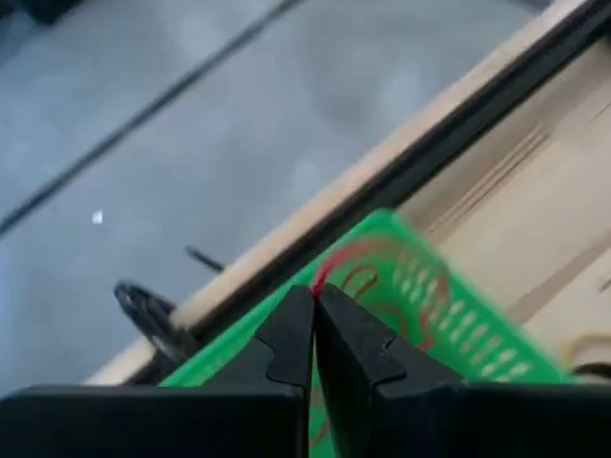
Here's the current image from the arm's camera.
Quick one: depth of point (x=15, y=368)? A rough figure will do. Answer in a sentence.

Point (x=15, y=368) lies at roughly 127 cm from the camera.

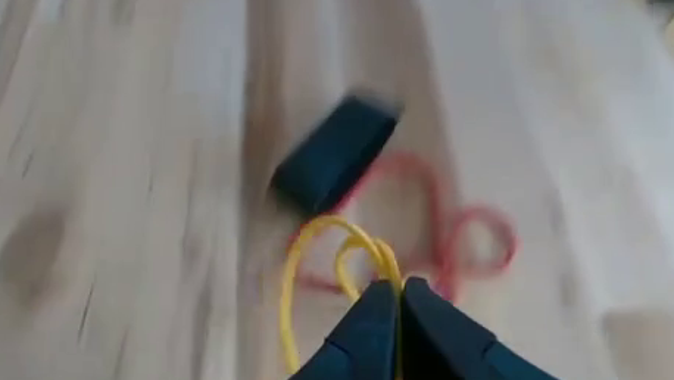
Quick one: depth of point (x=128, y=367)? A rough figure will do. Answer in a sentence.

Point (x=128, y=367) lies at roughly 14 cm from the camera.

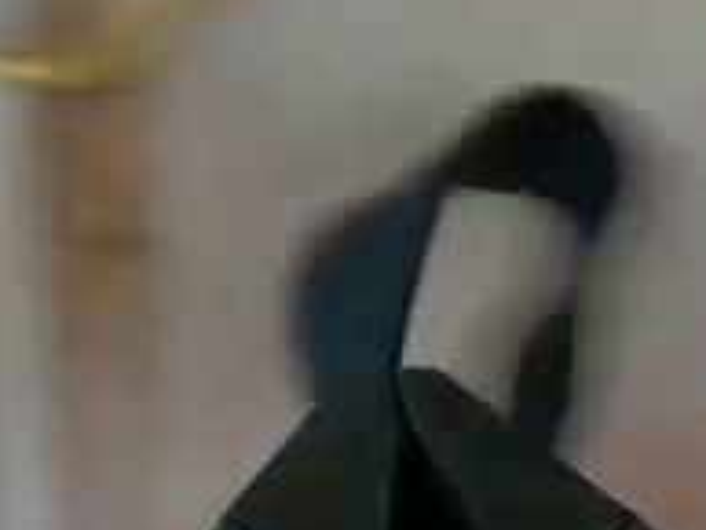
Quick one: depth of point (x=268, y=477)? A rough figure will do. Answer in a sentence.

Point (x=268, y=477) lies at roughly 8 cm from the camera.

